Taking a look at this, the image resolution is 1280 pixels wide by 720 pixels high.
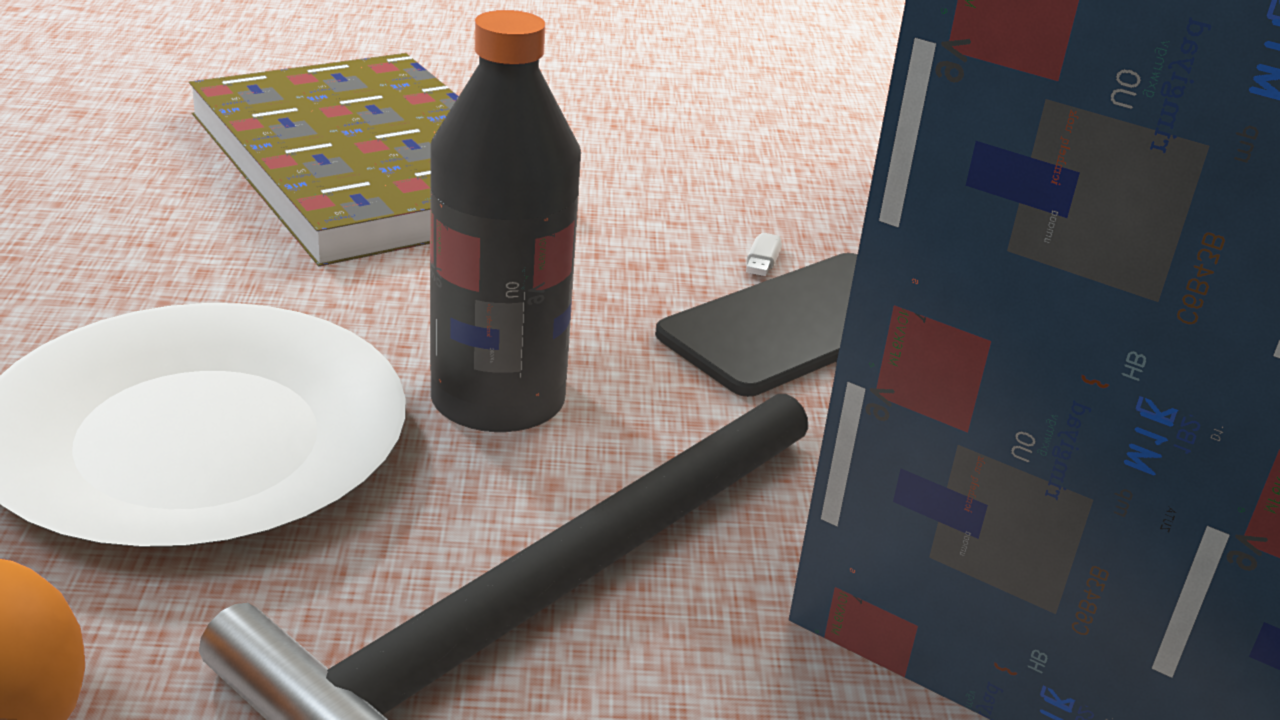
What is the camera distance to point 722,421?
0.690 meters

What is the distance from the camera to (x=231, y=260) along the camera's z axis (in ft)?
2.571

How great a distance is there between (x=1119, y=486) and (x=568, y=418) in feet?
0.963

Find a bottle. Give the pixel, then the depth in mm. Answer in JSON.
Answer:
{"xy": [502, 237], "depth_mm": 610}

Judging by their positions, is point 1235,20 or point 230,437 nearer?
point 1235,20

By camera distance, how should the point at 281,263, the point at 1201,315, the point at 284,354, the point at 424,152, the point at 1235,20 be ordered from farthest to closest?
the point at 424,152, the point at 281,263, the point at 284,354, the point at 1201,315, the point at 1235,20

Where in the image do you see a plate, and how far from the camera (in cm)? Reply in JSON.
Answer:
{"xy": [193, 423], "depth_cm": 64.6}

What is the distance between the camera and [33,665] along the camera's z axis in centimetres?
44.9

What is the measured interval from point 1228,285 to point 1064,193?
0.055m

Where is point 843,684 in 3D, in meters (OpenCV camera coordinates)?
(0.080, 0.127, 0.545)

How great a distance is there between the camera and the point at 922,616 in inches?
20.94

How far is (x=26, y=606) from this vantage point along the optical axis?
45.6cm

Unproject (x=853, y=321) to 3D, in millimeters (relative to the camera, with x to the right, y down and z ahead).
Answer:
(76, -14, 493)

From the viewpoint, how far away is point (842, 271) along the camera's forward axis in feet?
2.672

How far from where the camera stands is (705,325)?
0.750 m

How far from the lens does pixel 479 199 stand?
601 mm

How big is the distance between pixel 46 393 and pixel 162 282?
12.9 cm

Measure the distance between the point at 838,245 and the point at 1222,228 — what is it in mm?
456

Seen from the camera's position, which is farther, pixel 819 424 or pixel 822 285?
pixel 822 285
